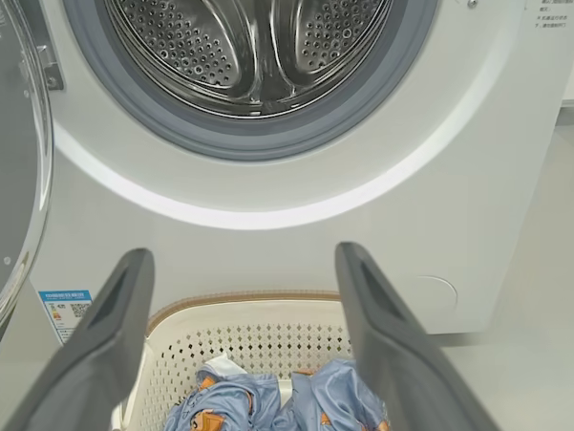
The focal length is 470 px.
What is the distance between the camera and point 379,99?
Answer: 48.8 centimetres
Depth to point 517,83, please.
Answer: 46.5 centimetres
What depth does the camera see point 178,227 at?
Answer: 53.1 centimetres
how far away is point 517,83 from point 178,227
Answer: 37.5 centimetres
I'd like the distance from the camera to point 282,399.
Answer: 58.1 centimetres
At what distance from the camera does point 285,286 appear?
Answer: 58.9 centimetres
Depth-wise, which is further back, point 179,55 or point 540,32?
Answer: point 179,55
